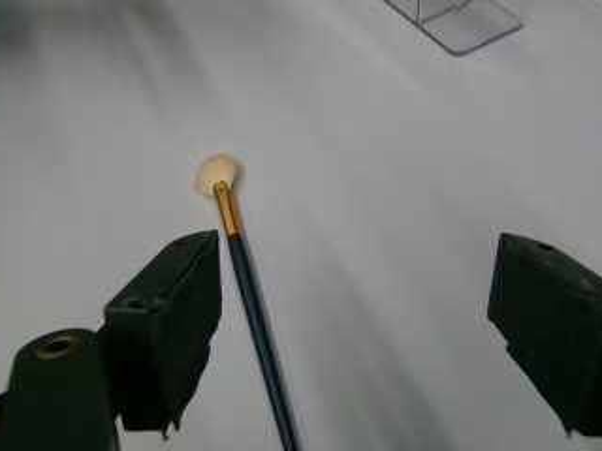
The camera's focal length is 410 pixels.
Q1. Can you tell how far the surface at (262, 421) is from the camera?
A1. 164 millimetres.

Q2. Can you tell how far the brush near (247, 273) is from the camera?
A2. 194 millimetres.

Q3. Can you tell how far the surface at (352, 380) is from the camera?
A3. 167 millimetres.

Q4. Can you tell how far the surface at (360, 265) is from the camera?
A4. 193 millimetres.

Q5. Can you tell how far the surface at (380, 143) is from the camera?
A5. 228 millimetres.

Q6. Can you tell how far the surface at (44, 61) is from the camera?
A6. 313 millimetres.

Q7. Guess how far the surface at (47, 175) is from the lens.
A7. 252 millimetres.

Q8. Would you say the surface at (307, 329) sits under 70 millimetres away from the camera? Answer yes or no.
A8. No.

